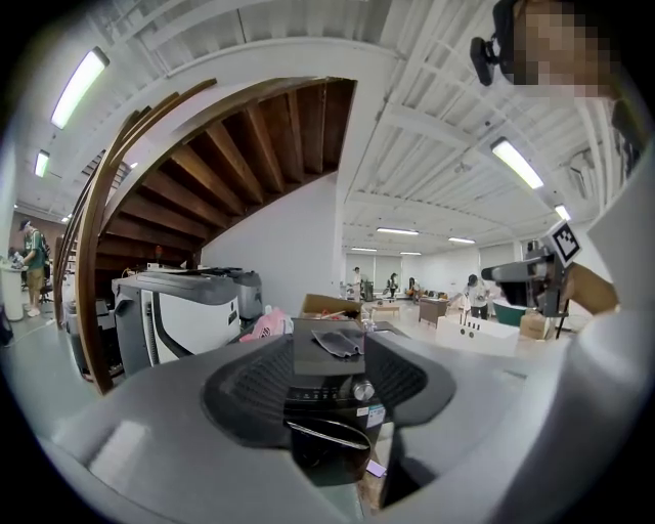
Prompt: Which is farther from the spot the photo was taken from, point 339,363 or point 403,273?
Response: In terms of distance to the camera, between point 339,363 and point 403,273 the larger belongs to point 403,273.

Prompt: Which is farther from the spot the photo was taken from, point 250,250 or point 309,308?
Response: In terms of distance to the camera, between point 250,250 and point 309,308 the larger belongs to point 250,250.

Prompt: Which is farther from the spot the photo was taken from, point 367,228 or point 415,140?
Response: In terms of distance to the camera, between point 367,228 and point 415,140 the larger belongs to point 367,228.

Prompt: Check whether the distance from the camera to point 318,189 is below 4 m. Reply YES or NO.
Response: YES

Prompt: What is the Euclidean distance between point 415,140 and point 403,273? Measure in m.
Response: The real-world distance between point 415,140 and point 403,273 is approximately 4.6 m.

